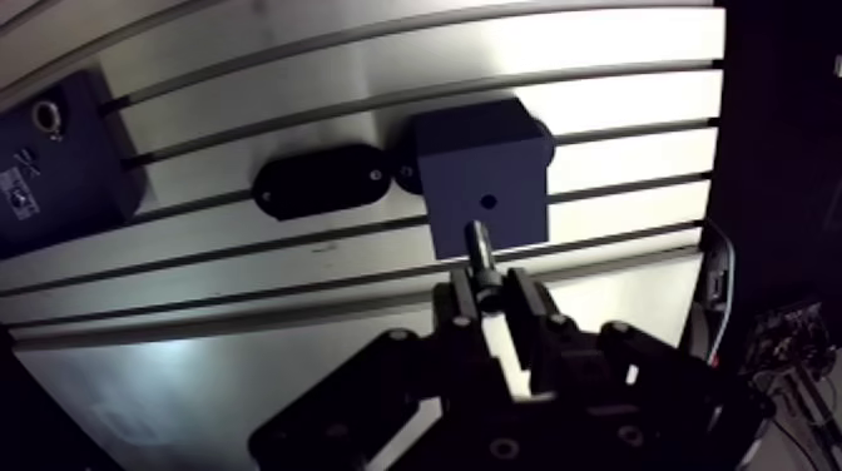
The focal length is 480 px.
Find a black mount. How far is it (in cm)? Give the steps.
Location: (321, 182)
Edge pixels: (251, 194), (389, 168)
Size in the image = √((389 − 251)² + (194 − 168)²) = 140 px
Actual size ≈ 10.4 cm
Depth = focal length × actual size / size in the image = 480 × 10.4 / 140 = 35.7 cm
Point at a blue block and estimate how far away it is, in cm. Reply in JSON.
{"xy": [483, 163], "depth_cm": 26.9}
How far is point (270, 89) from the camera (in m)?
0.310
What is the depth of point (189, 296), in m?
0.416
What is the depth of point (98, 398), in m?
0.501
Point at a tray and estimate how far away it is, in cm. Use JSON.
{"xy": [64, 150], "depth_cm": 32.0}
